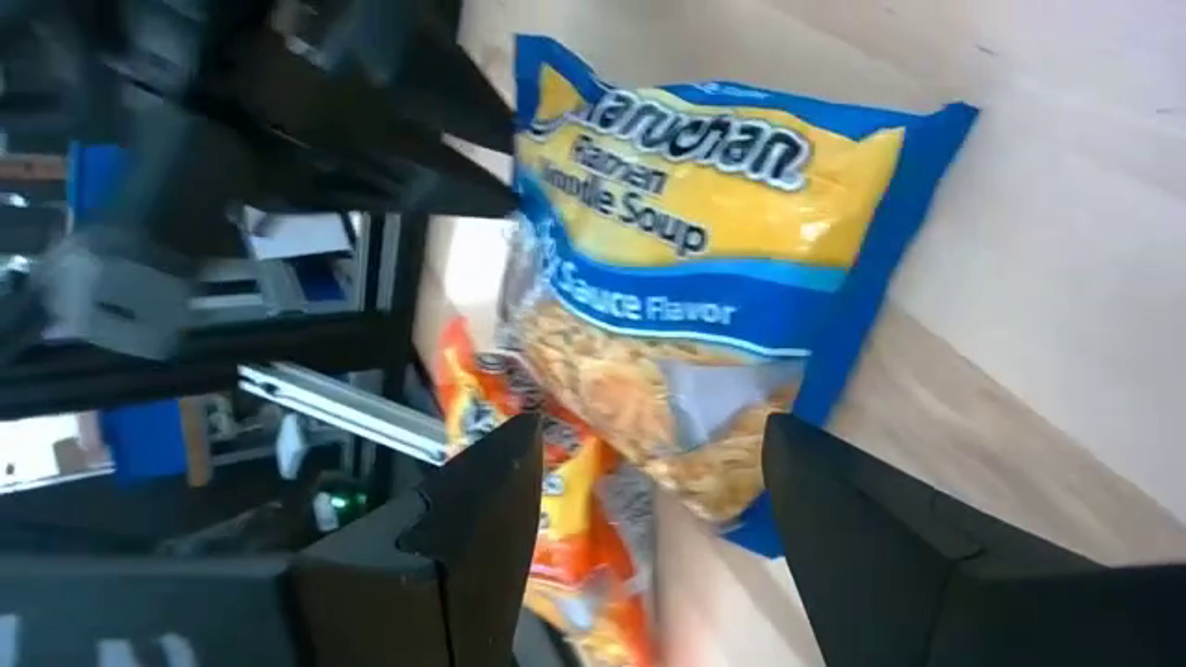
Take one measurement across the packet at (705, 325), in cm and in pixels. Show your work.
Real span ~ 10.5 cm
Opposite edges: (679, 494), (744, 86)
Apparent span = sqrt((744 - 679)**2 + (494 - 86)**2) = 413 px
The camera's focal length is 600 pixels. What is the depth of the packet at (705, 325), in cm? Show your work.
Distance = focal length * real span / apparent span = 600 * 10.5 / 413 = 15.3 cm
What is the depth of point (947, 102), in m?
0.124
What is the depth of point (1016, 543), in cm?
6.0
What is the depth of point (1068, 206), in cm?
10.9
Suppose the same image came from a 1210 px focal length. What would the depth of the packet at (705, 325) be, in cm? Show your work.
Distance = focal length * real span / apparent span = 1210 * 10.5 / 413 = 30.8 cm
